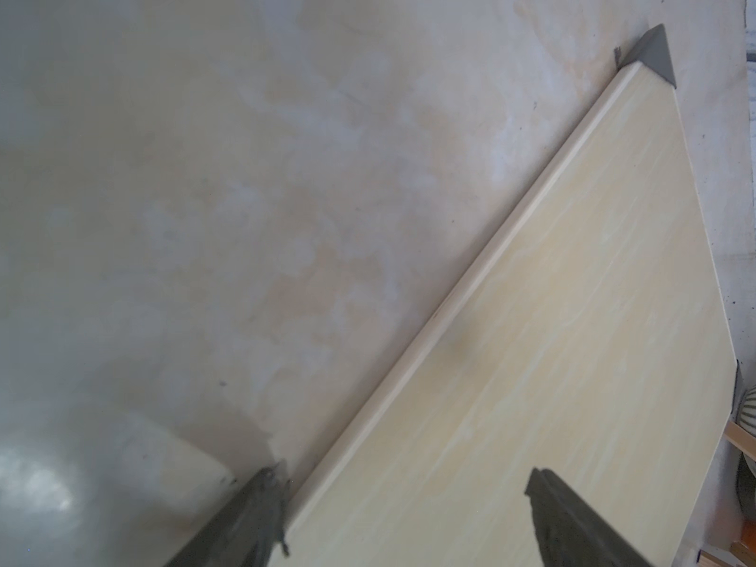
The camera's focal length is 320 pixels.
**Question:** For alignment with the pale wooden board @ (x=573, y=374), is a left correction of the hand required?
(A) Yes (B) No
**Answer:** B

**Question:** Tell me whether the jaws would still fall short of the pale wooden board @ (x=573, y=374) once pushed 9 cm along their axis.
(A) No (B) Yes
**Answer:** A

